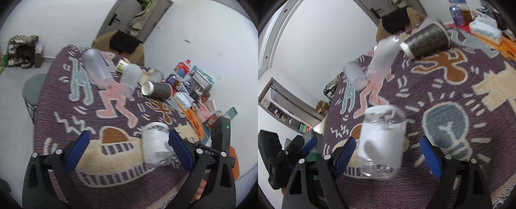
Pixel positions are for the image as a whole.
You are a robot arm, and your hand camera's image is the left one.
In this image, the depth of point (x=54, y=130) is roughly 143 mm.
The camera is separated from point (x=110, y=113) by 272 mm.
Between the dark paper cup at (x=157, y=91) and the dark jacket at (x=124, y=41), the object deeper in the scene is the dark jacket.
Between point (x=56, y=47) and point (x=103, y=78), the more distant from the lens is point (x=56, y=47).
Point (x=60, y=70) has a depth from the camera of 250 mm.
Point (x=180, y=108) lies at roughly 618 mm from the camera.
